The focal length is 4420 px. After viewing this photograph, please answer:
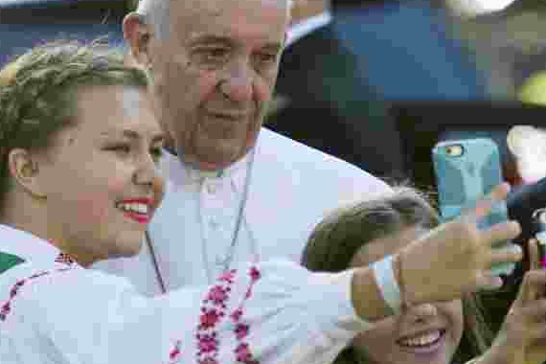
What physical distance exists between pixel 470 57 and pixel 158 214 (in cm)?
1165

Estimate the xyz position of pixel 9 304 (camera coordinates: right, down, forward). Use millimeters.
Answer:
(-432, 200, 7235)

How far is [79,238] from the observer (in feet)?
25.2

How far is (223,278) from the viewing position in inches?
275

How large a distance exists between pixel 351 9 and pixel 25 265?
11.9 meters

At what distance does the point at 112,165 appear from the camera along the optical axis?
7.65m

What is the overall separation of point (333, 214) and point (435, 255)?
163 cm

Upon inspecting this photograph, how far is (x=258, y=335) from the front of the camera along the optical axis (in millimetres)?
6807

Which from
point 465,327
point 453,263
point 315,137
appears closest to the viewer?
point 453,263

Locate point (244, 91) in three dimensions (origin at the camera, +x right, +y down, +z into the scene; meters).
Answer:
(-0.05, -0.17, 8.52)

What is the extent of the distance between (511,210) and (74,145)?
10.2ft

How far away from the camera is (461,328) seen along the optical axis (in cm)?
808

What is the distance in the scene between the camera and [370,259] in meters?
8.07

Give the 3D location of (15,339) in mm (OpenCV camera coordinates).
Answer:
(-415, 255, 7132)

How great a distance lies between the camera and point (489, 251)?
22.1 ft

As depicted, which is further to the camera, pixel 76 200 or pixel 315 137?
pixel 315 137

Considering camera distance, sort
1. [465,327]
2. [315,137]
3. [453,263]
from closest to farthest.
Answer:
[453,263]
[465,327]
[315,137]

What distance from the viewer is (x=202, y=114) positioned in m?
8.71

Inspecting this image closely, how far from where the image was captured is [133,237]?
7.69 m

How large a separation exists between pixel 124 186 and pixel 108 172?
0.04 meters

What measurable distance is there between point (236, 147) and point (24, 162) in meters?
1.11

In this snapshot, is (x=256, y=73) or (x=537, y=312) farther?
(x=256, y=73)
